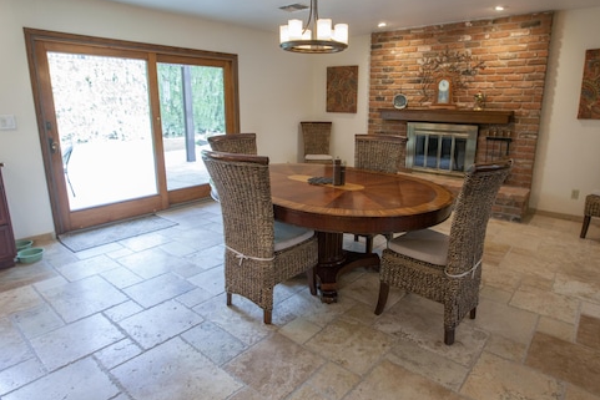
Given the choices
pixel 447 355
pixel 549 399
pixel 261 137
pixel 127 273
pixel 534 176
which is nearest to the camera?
pixel 549 399

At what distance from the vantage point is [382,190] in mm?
2469

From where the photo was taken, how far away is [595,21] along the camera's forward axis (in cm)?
368

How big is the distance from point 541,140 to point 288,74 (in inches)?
144

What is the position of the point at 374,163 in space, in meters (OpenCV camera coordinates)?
(0.71, -0.34, 3.38)

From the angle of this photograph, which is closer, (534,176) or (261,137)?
(534,176)

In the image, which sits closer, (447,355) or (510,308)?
(447,355)

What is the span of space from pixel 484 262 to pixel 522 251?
522 millimetres

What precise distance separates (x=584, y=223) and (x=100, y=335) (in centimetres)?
430

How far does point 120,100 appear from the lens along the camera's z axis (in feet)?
13.3

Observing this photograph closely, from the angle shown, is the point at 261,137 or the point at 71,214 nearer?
the point at 71,214

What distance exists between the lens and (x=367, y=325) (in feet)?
7.29

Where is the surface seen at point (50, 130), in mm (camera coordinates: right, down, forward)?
(-2383, -673, 3541)

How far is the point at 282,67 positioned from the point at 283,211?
408 centimetres

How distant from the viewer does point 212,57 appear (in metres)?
4.67

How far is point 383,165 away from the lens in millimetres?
3327

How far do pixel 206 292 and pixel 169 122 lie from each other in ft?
8.75

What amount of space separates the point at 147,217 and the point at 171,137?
3.43 ft

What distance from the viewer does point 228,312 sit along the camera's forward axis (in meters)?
2.38

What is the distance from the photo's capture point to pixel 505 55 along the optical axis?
423cm

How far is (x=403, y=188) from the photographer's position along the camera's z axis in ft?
8.21

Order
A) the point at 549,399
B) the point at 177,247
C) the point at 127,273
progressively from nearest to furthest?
1. the point at 549,399
2. the point at 127,273
3. the point at 177,247

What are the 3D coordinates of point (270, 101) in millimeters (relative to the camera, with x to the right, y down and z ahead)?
(-448, -1508, 5513)
